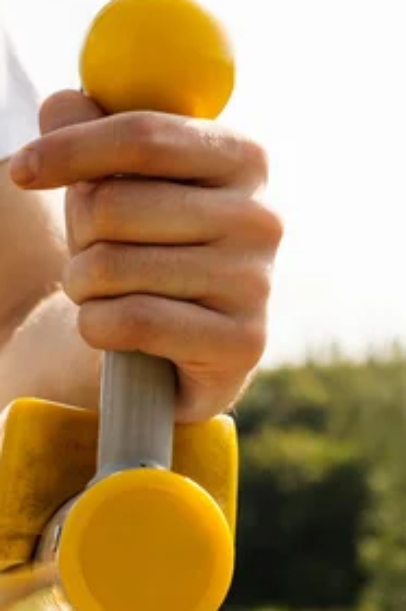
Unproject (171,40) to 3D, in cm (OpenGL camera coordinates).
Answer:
(-1, 9, -57)

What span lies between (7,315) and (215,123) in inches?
10.9

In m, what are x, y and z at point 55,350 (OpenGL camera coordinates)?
(-0.07, -0.02, -0.78)

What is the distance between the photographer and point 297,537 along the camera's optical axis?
15.8m

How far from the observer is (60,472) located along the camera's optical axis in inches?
23.2

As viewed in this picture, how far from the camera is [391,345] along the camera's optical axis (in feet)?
52.3

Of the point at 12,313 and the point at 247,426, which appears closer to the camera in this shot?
the point at 12,313

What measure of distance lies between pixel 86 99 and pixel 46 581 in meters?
0.18

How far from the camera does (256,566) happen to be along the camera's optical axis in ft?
52.3

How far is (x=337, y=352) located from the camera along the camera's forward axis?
54.4 feet

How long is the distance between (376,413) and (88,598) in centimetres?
1552

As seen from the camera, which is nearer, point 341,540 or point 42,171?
point 42,171

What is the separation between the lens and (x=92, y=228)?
582 mm

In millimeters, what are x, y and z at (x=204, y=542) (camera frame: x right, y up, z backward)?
(0, -74, -504)

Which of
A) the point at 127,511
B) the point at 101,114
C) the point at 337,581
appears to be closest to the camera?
the point at 127,511

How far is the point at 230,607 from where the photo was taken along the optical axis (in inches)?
626

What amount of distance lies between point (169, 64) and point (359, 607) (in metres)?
14.8

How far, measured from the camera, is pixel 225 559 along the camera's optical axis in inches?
20.1

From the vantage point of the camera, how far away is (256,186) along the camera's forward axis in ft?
2.07

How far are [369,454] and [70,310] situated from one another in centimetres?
1522

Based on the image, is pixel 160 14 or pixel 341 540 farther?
pixel 341 540

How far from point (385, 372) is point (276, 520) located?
1.80 meters

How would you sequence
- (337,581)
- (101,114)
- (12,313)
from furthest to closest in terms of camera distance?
(337,581) → (12,313) → (101,114)
